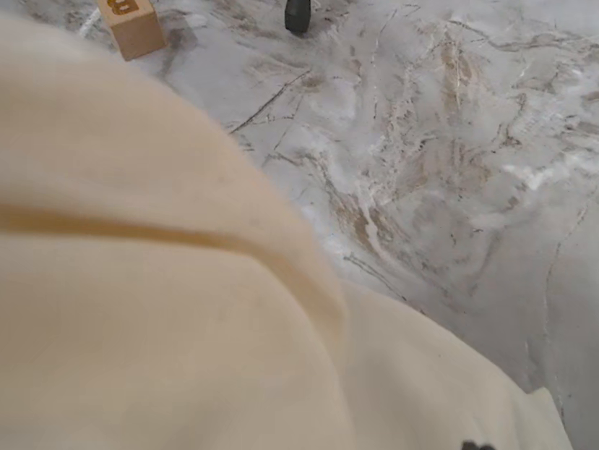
[request] I want to know how far the point at (506, 145) is from the camera.
[reply] 30.4 centimeters
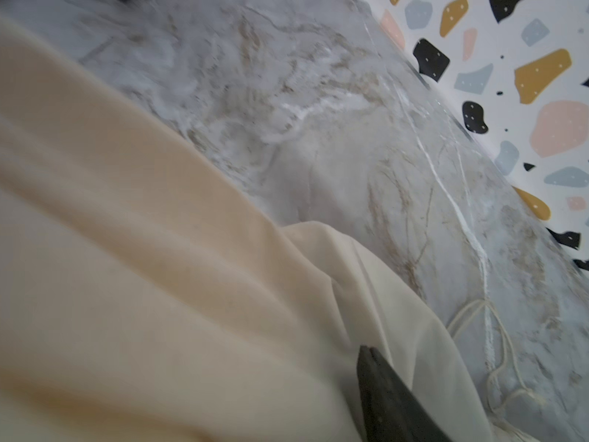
[request] I want to know how far the point at (349, 53) is from the camera.
[reply] 30.0 centimeters
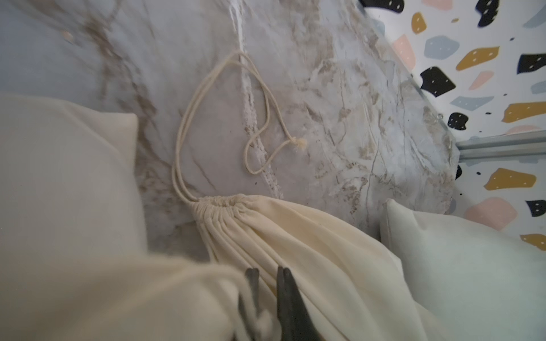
[request] I want to know how far the point at (446, 193) is from the camera.
[reply] 30.7 centimeters
